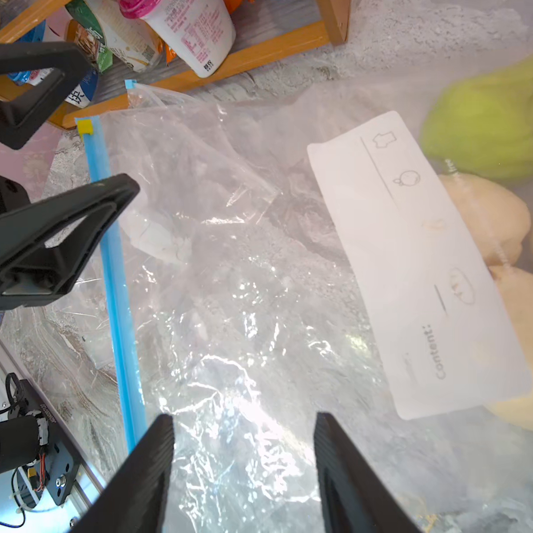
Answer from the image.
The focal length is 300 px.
**Is the green fruit at (491, 125) less than 30 centimeters from the gripper's fingertips?**
Yes.

